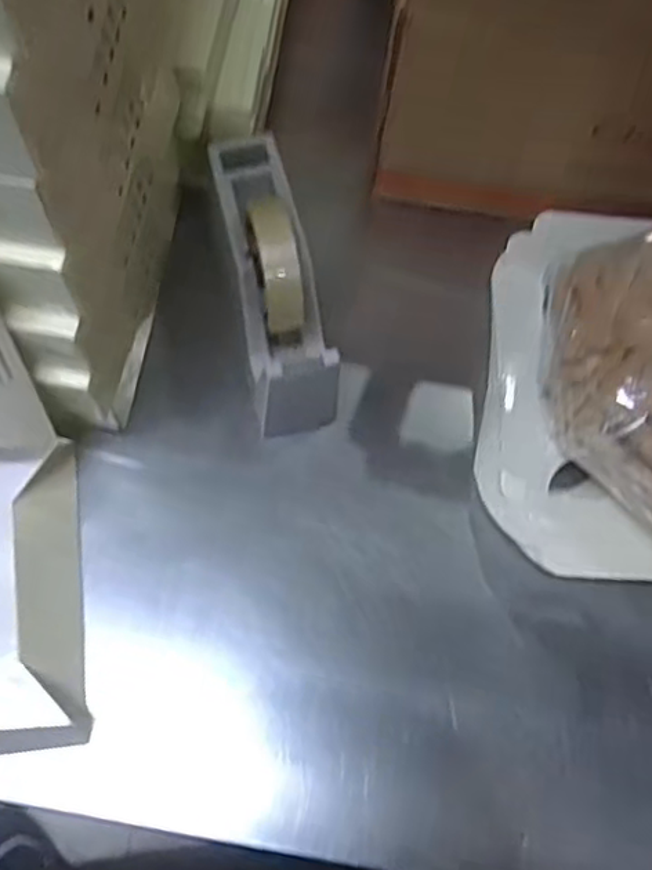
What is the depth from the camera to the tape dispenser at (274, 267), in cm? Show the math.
Edges: (251, 135), (304, 432)
Actual size across the view ≈ 22.4 cm
Apparent size = sqrt((304 - 251)^2 + (432 - 135)^2) = 302 px
Focal length ≈ 810 px
Depth = focal length * actual size / apparent size = 810 * 22.4 / 302 = 60.1 cm
